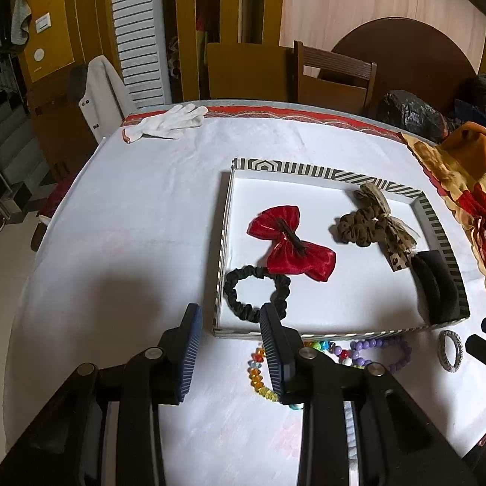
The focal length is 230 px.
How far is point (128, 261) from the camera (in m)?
0.247
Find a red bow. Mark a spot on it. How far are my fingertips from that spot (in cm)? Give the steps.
Where the fingertips would meet: at (231, 311), depth ≈ 13.1 cm
Red bow: at (291, 257), depth ≈ 23.0 cm
Forward = object depth − fingertip depth = 23.0 − 13.1 = 9.9 cm
Right of the fingertips ≈ 6.0 cm
Down from the fingertips ≈ -2.8 cm
Total distance = √(forward² + right² + down²) = √(9.9² + 6.0² + (-2.8)²) = 11.9 cm
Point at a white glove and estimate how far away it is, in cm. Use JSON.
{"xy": [170, 123], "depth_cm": 41.4}
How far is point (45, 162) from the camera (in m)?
1.519
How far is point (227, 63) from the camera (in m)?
0.708
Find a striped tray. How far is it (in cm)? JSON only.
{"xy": [278, 171], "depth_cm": 30.3}
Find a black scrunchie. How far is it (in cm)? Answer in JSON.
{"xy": [243, 311], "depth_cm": 20.9}
